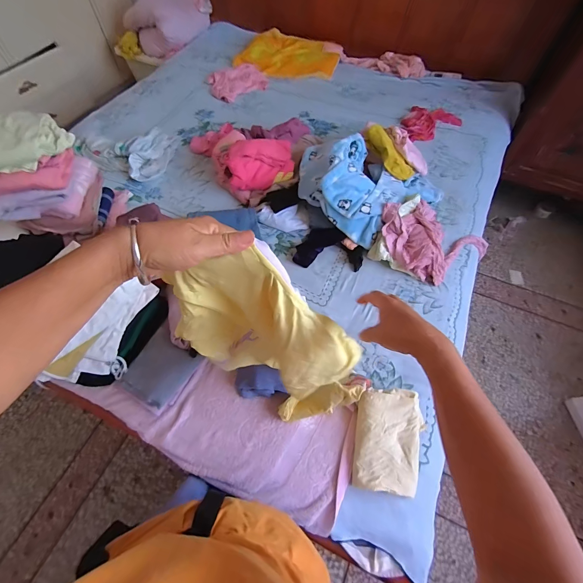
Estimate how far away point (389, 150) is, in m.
1.184
